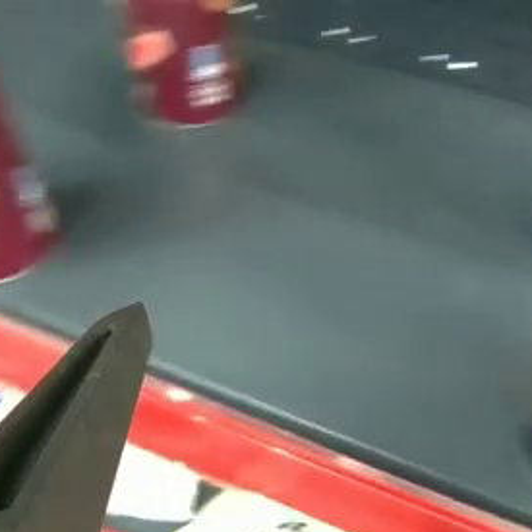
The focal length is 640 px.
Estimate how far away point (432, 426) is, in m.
0.281
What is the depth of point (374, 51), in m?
0.452
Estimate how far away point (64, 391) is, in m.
0.096
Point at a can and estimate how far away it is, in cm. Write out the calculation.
Pixel: (178, 47)
Opposite edges: (126, 62), (236, 62)
Span in pixels = 236 − 126 = 110 px
Real span ≈ 6.4 cm
Distance from the camera = focal length × real span ÷ span in pixels = 640 × 6.4 ÷ 110 = 37.2 cm
